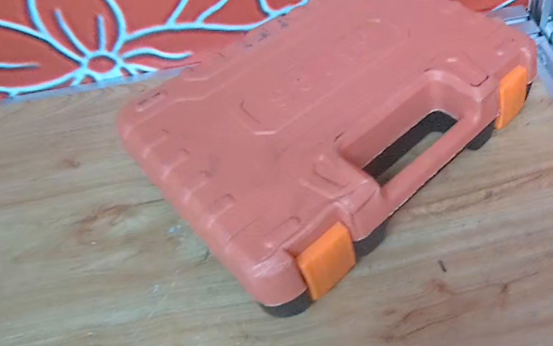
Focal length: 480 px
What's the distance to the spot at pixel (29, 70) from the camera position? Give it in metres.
0.550 m.
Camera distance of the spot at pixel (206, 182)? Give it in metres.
0.317 m.
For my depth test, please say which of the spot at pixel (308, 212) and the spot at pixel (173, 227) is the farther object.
The spot at pixel (173, 227).
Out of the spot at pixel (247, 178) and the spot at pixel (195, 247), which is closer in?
The spot at pixel (247, 178).
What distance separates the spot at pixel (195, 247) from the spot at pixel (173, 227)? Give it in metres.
0.027 m.
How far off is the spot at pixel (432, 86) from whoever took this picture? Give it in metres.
0.334 m.
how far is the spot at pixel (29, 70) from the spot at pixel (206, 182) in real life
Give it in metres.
0.313 m.
